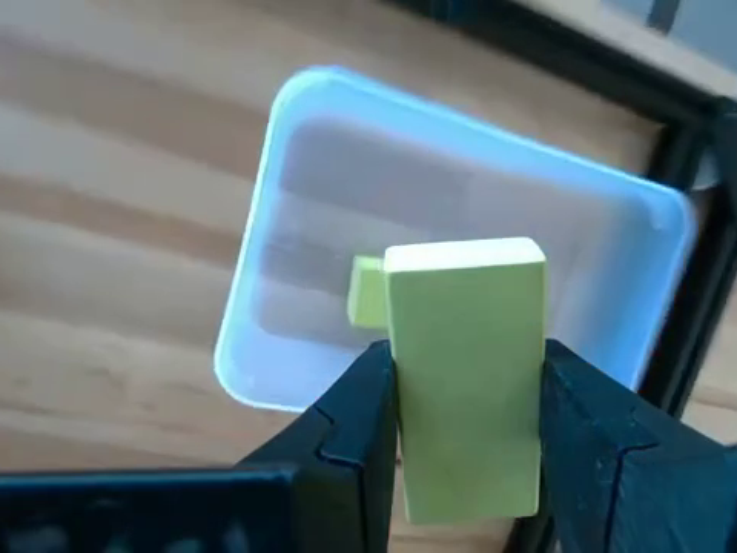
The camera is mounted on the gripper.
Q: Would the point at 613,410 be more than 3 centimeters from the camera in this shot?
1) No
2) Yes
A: 2) Yes
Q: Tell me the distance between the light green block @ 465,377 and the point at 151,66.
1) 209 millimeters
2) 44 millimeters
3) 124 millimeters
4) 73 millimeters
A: 1) 209 millimeters
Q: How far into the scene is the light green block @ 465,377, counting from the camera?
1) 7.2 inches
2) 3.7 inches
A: 2) 3.7 inches
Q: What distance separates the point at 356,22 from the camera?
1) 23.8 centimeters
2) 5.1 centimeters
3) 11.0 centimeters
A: 1) 23.8 centimeters
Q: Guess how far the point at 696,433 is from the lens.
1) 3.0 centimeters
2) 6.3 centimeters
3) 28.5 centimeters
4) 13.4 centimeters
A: 2) 6.3 centimeters
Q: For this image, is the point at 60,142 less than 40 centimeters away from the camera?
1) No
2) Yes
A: 2) Yes
